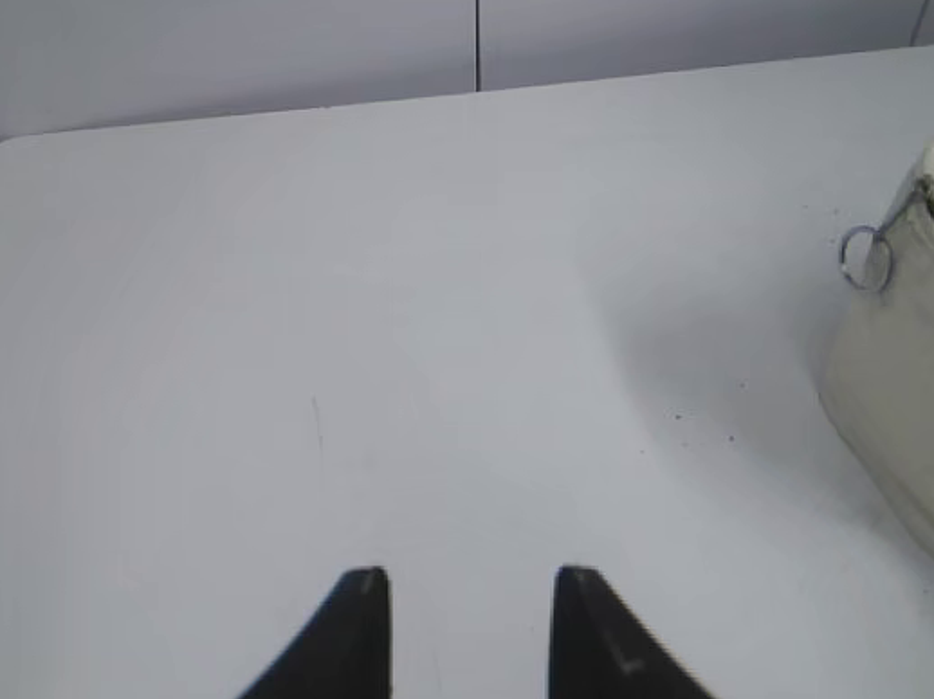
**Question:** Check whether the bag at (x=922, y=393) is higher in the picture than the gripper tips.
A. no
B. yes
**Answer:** B. yes

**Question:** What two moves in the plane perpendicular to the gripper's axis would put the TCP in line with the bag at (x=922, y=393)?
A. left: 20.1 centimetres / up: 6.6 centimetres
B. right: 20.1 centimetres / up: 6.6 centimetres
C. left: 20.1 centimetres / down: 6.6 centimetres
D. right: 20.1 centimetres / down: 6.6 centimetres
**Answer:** D. right: 20.1 centimetres / down: 6.6 centimetres

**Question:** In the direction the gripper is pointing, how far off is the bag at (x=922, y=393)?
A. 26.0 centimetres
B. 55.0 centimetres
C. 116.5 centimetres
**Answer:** A. 26.0 centimetres

